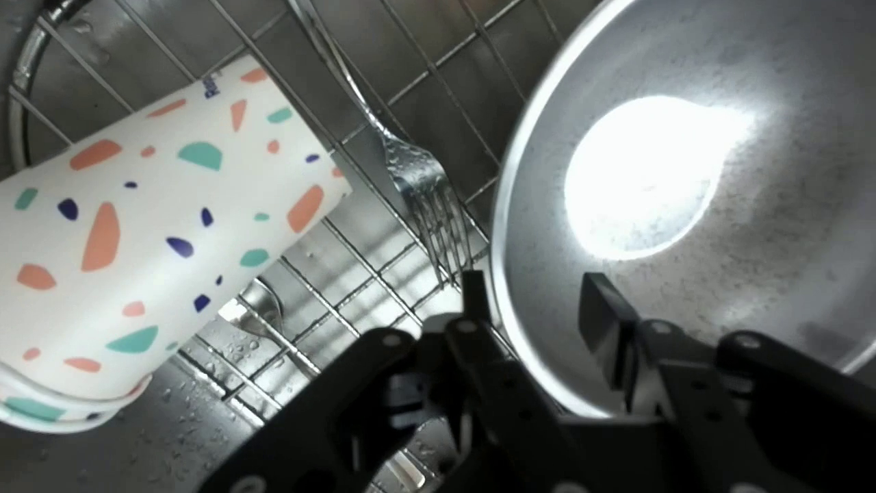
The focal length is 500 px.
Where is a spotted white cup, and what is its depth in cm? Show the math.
Pixel: (178, 220)
Opposite edges: (63, 152), (198, 331)
Span in the image = sqrt((198 - 63)**2 + (331 - 152)**2) = 224 px
True span ~ 6.8 cm
Distance from the camera = focal length * true span / span in the image = 500 * 6.8 / 224 = 15.2 cm
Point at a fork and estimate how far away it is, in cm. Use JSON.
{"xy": [419, 172], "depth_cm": 23.0}
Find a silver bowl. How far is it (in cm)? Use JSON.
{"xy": [767, 233], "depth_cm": 23.6}
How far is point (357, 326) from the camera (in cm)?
26.5
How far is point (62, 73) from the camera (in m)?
0.205
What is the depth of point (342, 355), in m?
0.114
